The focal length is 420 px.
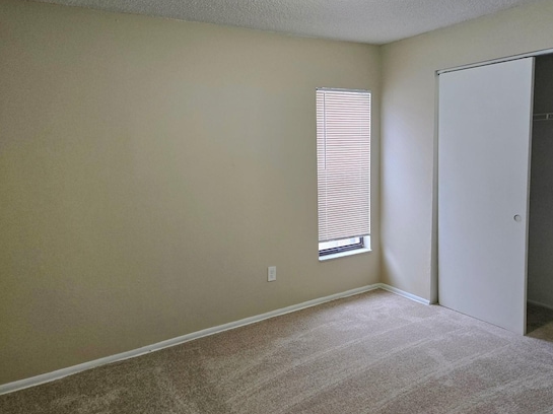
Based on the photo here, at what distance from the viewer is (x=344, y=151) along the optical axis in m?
4.01

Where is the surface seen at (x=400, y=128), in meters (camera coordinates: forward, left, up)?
(4.01, -1.20, 0.76)

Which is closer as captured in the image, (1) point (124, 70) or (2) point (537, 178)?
(1) point (124, 70)

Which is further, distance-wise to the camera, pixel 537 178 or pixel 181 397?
pixel 537 178

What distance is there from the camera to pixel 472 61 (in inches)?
131

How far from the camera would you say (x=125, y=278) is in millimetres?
3079

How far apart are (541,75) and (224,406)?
3.72 metres

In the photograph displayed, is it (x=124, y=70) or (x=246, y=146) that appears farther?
(x=246, y=146)

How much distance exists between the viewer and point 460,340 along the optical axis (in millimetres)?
3171

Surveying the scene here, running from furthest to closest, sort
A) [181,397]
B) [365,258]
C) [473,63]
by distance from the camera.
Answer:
[365,258], [473,63], [181,397]

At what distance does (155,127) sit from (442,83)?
243 cm

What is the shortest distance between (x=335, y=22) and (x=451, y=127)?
133 cm

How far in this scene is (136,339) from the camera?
3.17 m

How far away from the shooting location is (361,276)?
169 inches

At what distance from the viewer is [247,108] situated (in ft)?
11.2

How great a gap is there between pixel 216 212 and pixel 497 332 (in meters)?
2.43

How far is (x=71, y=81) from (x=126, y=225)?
3.35 ft

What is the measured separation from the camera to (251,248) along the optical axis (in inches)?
141

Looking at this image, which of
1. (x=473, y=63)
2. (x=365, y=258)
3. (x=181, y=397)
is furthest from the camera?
(x=365, y=258)

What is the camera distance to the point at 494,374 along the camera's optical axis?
268 cm

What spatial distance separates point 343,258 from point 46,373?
8.52 feet

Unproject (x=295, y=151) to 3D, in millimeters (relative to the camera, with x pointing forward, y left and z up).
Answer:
(3708, -173, 491)

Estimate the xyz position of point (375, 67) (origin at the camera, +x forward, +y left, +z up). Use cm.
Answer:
(411, -99, 138)
